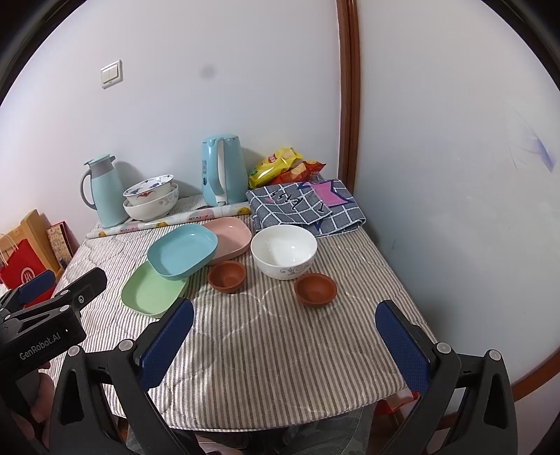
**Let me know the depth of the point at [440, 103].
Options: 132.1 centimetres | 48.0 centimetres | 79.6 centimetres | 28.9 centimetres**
28.9 centimetres

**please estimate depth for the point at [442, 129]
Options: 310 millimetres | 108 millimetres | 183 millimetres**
310 millimetres

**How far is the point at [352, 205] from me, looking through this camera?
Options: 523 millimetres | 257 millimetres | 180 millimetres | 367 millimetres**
523 millimetres

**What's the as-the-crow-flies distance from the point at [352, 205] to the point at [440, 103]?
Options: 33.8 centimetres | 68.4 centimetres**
33.8 centimetres

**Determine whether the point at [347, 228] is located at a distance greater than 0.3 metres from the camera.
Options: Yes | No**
Yes

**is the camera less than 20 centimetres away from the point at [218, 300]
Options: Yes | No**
No

